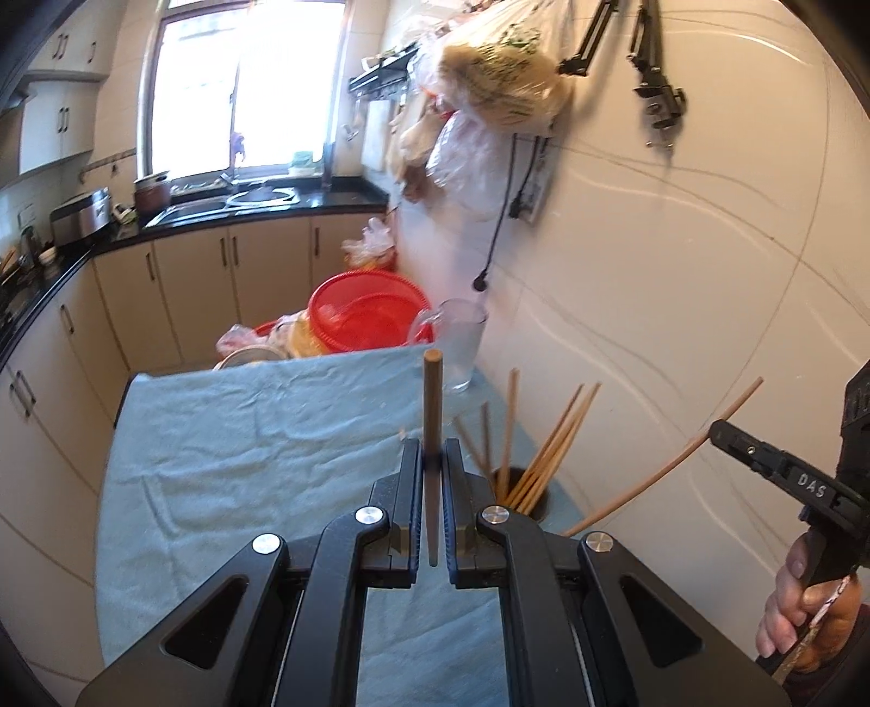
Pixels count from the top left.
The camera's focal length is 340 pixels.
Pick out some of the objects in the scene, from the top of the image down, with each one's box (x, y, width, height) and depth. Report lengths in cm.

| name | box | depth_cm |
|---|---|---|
| white cutting board | [361, 100, 31, 71] | 133.5 |
| white plastic bag | [426, 111, 86, 110] | 62.3 |
| stainless steel sink | [227, 187, 73, 21] | 128.8 |
| stainless steel sink | [148, 197, 78, 29] | 119.7 |
| white plastic bag | [342, 218, 53, 51] | 122.8 |
| clear glass pitcher | [408, 299, 80, 93] | 52.8 |
| white plastic bag | [216, 324, 51, 35] | 86.4 |

